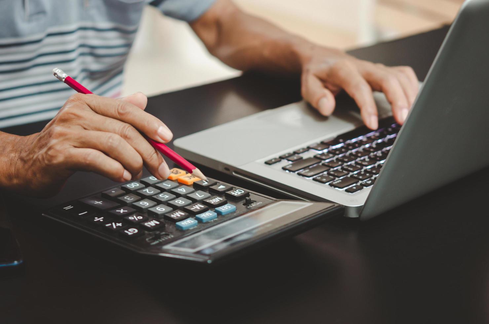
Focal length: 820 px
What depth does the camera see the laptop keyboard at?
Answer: 67.8cm.
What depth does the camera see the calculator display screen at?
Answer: 54.1cm.
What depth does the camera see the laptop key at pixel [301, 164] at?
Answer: 66.4cm.
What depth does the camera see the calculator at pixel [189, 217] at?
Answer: 57.0cm.
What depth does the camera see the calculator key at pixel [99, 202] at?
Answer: 59.4cm.
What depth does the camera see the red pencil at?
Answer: 61.2cm.
